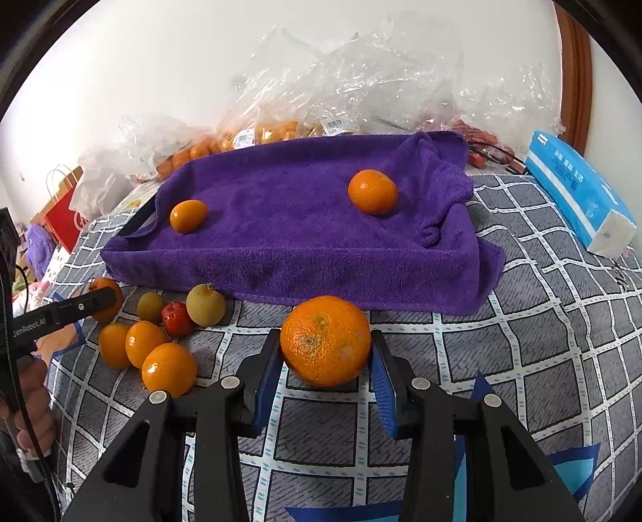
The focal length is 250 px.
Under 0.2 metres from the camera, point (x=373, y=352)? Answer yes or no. Yes
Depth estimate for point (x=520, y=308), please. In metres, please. Around 0.119 metres
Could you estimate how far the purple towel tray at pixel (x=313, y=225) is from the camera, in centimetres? Around 20.1 centimetres
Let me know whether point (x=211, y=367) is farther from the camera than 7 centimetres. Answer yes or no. Yes
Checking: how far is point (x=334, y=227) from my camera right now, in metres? Around 0.195 metres
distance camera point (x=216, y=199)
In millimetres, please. Around 266 millimetres
